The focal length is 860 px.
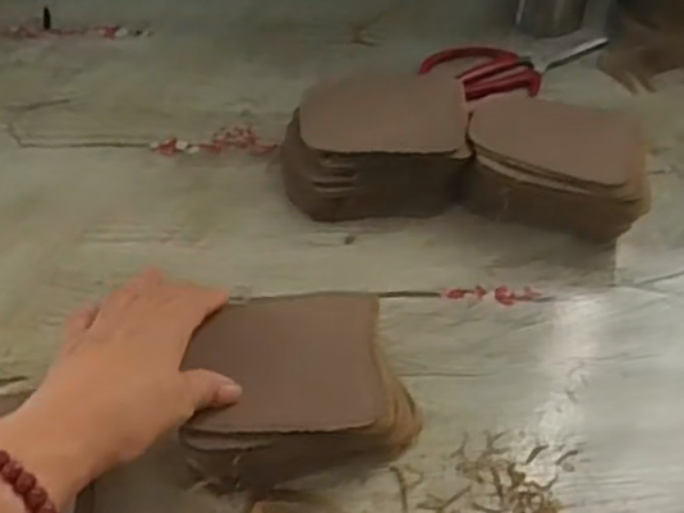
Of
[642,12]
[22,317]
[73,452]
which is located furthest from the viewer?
[642,12]

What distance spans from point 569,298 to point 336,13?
1.303ft

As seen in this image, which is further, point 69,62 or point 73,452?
point 69,62

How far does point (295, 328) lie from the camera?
498mm

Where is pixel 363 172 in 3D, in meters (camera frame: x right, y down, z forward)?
(0.016, -0.062, 0.630)

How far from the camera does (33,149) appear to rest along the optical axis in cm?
68.4

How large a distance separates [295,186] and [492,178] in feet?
0.48

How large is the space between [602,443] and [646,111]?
349 mm

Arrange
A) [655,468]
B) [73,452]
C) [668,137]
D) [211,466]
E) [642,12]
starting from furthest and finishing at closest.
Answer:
[642,12]
[668,137]
[655,468]
[211,466]
[73,452]

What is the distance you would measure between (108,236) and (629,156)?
389 millimetres

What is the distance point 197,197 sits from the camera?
65.6 cm

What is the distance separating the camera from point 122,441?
382 millimetres

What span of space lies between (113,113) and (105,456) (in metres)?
0.41

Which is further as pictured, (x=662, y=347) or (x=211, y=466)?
(x=662, y=347)

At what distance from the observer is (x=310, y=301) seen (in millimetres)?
509

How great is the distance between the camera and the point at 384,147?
62.9cm

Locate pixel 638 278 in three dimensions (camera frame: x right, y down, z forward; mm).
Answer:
(215, 16, 619)

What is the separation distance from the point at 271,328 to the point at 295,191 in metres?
0.17

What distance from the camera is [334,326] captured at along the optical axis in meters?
0.50

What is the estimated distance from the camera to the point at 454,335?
57.9 cm

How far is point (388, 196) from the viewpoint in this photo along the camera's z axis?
0.64 metres

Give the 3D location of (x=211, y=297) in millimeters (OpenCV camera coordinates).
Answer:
(-74, 23, 488)

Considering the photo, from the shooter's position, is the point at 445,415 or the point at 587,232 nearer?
the point at 445,415
